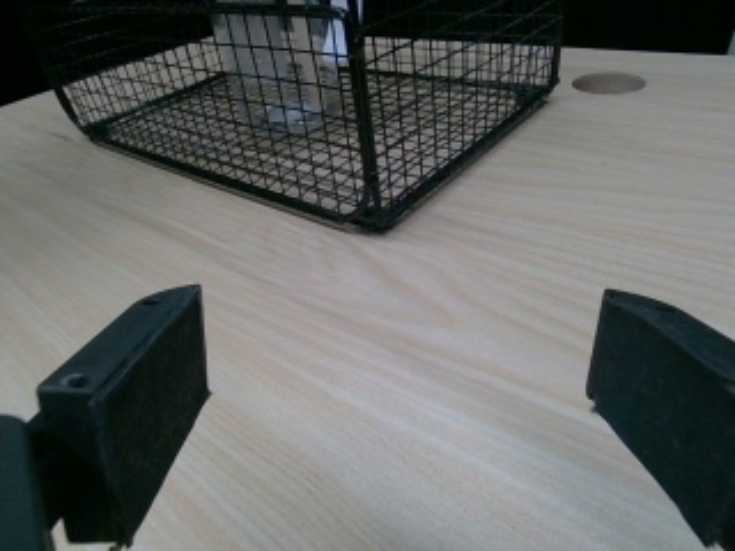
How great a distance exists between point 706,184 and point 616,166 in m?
0.042

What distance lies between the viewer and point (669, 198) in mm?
243

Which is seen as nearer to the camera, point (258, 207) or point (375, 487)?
point (375, 487)

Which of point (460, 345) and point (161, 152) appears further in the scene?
point (161, 152)

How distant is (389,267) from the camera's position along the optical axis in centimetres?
22.6

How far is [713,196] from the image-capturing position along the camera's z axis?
240 millimetres

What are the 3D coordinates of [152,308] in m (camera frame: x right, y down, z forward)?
(-0.037, 0.006, 0.084)

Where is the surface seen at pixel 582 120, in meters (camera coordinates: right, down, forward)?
(0.136, -0.099, 0.322)

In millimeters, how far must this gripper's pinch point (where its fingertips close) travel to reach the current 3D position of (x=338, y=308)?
96

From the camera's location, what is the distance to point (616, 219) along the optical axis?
0.235m

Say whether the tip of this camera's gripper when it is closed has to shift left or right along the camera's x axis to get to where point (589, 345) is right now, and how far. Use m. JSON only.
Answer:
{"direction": "right", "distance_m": 0.073}

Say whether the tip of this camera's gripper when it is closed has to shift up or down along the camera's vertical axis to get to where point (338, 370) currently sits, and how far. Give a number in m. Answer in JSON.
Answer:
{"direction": "down", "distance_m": 0.028}

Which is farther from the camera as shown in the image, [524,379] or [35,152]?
[35,152]

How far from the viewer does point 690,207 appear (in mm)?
234

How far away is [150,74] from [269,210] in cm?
39.1

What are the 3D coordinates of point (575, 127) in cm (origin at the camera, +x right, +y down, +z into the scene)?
(12.9, -9.2, 31.5)

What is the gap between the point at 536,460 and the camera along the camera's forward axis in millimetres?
145

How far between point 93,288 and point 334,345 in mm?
134

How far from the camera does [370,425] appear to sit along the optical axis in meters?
0.161

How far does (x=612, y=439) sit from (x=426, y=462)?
0.054 metres

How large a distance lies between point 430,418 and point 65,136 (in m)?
0.428

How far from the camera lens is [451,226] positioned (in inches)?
9.66

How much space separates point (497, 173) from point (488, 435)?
0.559ft

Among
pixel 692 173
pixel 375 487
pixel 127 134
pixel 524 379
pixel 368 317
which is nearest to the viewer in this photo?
pixel 375 487

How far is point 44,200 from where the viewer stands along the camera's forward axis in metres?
0.328

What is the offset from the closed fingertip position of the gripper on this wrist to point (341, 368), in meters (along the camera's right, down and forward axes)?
(-0.014, 0.027, 0.069)

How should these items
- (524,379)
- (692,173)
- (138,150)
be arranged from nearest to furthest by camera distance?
(524,379), (692,173), (138,150)
